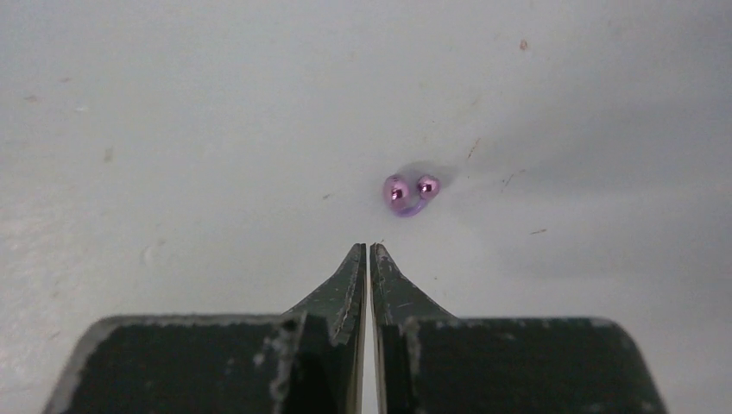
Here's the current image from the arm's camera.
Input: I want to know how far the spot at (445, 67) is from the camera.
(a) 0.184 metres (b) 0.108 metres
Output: (a)
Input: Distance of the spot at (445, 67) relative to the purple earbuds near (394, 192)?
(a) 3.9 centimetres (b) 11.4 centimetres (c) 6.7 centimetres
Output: (c)
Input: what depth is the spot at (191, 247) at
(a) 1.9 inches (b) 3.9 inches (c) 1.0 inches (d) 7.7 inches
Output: (d)
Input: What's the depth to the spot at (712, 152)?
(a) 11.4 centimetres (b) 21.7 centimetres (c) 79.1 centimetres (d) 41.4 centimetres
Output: (b)
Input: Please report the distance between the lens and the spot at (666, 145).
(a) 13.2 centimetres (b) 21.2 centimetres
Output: (b)
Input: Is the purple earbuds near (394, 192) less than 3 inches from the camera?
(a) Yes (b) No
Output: (b)
